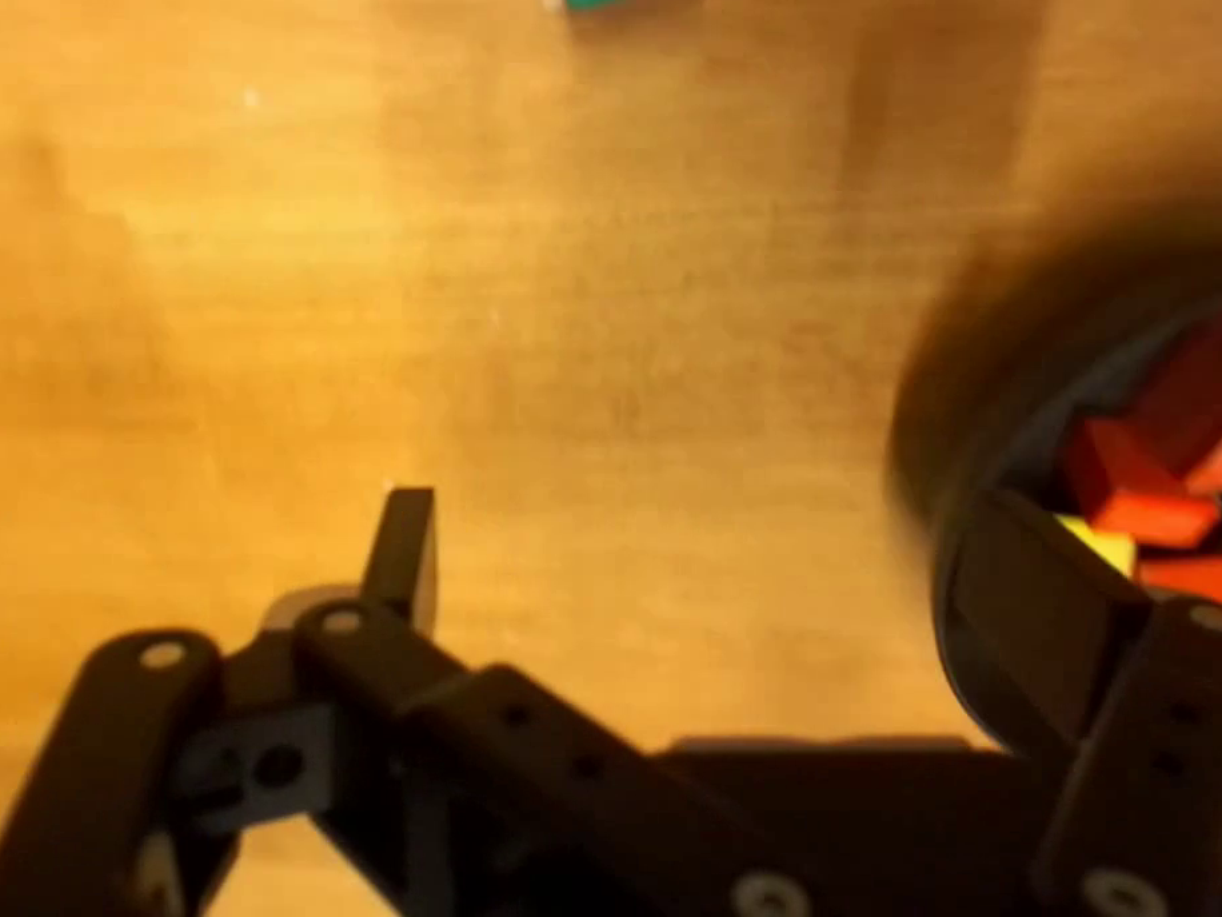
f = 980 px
Judging by the image, how wide do you think the red block at (1131, 498) is? Reply in plain English.
Answer:
Roughly 0.9 inches.
